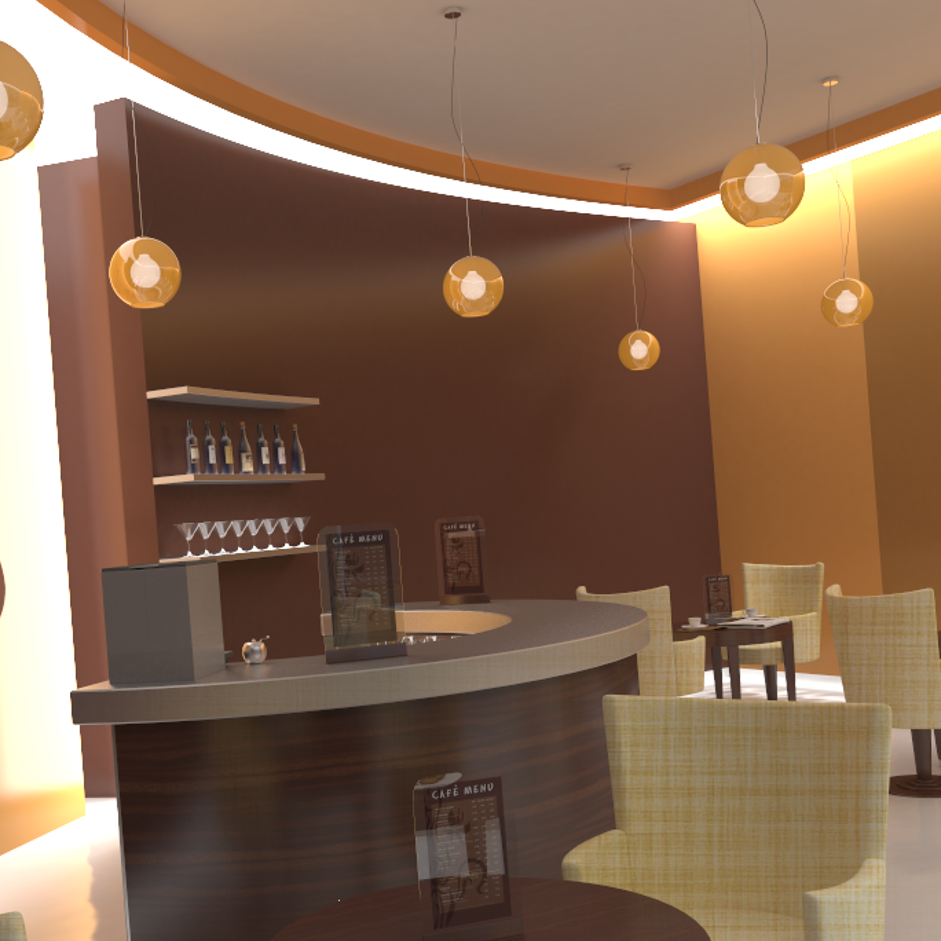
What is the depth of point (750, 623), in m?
7.78
